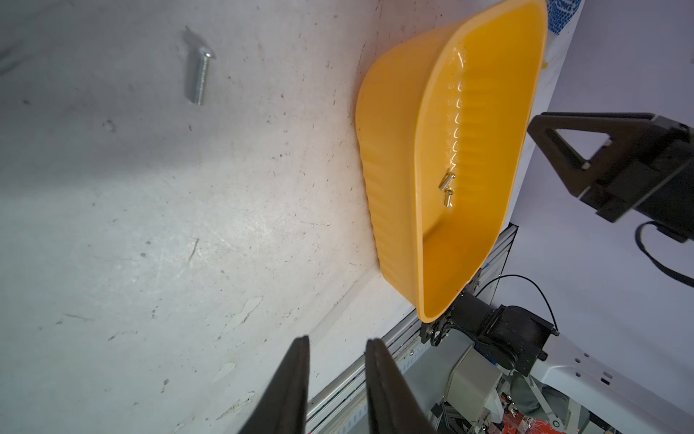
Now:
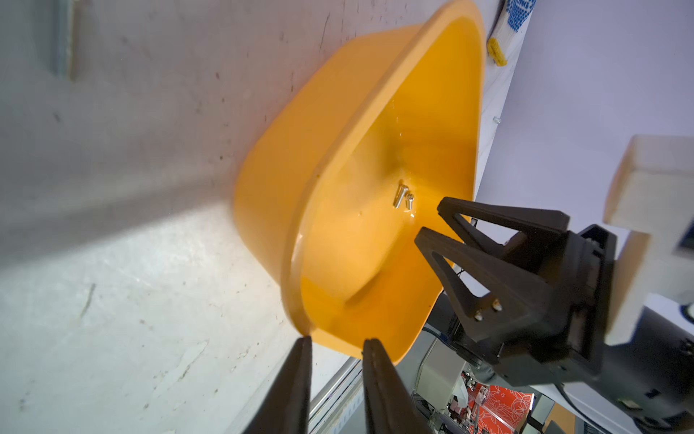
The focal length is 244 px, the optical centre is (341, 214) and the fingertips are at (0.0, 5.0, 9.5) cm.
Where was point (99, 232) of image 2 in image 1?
[204, 203]
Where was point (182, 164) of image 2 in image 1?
[255, 159]
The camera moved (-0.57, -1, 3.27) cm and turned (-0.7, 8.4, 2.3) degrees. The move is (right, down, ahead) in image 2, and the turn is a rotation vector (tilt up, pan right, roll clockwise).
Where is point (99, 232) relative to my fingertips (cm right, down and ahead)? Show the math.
Match in image 1: (204, 203)
Lens distortion: small
With the camera's turn undone = (204, 203) rotated by (0.7, -8.4, -2.3) degrees = (152, 206)
Disparity in x = 152 - 99 = 53 px
Pixels from centre = 152 - 341 = -189 px
Depth = (focal length * move right - pixels from centre * move ahead) / disparity = (244 * (-0.57) - (-189) * 3.27) / 53 = (-139.08 - (-618.03)) / 53 = 478.95 / 53 = 9.0 cm
Right of the camera = (x - centre x) * depth / focal length = (99 - 341) * 9.0 / 244 = -8.9 cm
Down from the camera = (y - centre y) * depth / focal length = (232 - 214) * 9.0 / 244 = 0.7 cm
From the fingertips = (right, down, depth) - fingertips = (-8.9, 0.7, 9.0) - (0.0, 5.0, 9.5) = (-8.9, -4.3, -0.5) cm
Is that point where the fingertips would close? no
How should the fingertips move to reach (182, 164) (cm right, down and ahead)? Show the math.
Match in image 1: (255, 159)
Lens distortion: small
With the camera's turn undone = (255, 159) rotated by (0.7, -8.4, -2.3) degrees = (210, 157)
Disparity in x = 210 - 182 = 28 px
Pixels from centre = 210 - 341 = -131 px
Depth = (focal length * move right - pixels from centre * move ahead) / disparity = (244 * (-0.57) - (-131) * 3.27) / 28 = (-139.08 - (-428.37)) / 28 = 289.29 / 28 = 10.3 cm
Right of the camera = (x - centre x) * depth / focal length = (182 - 341) * 10.3 / 244 = -6.7 cm
Down from the camera = (y - centre y) * depth / focal length = (164 - 214) * 10.3 / 244 = -2.1 cm
From the fingertips = (right, down, depth) - fingertips = (-6.7, -2.1, 10.3) - (0.0, 5.0, 9.5) = (-6.7, -7.1, 0.8) cm
Is that point where the fingertips would close? no
